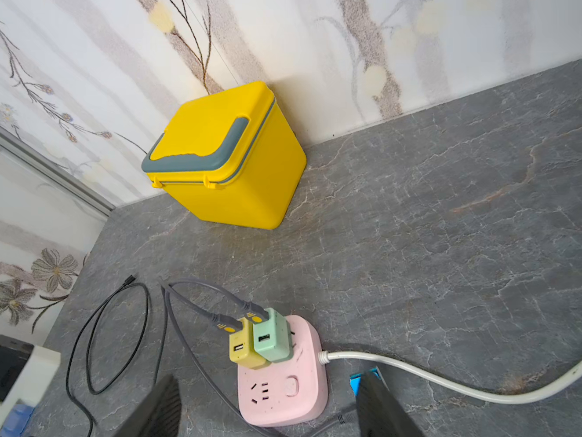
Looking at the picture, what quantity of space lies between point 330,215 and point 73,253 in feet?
2.463

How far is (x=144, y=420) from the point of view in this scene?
0.069 metres

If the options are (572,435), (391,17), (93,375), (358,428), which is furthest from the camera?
(93,375)

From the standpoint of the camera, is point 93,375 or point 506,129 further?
point 93,375

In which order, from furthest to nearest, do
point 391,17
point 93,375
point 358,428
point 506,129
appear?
point 93,375, point 391,17, point 506,129, point 358,428

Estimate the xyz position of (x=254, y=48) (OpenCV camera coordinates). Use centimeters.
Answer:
(-5.9, -24.5, 46.0)

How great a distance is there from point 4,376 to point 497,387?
37.3 cm

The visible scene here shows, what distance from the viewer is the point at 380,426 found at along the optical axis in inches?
2.88

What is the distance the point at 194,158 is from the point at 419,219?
298 millimetres

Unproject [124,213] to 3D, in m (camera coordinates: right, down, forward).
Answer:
(-0.459, -0.013, 0.774)

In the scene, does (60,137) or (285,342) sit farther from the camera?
(60,137)

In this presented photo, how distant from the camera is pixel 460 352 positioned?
0.284 meters

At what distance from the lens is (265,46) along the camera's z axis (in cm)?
45.5

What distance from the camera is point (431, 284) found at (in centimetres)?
32.7

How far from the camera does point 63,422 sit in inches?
18.62

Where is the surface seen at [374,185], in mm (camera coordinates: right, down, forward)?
(114, -42, 430)

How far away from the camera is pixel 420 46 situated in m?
0.429

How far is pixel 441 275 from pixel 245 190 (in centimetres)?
24.8

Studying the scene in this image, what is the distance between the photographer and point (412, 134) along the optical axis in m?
0.449

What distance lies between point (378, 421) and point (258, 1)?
18.64 inches

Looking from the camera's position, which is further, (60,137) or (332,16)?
(60,137)

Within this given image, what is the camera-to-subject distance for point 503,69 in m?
0.435

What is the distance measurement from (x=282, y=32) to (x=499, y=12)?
0.881 ft
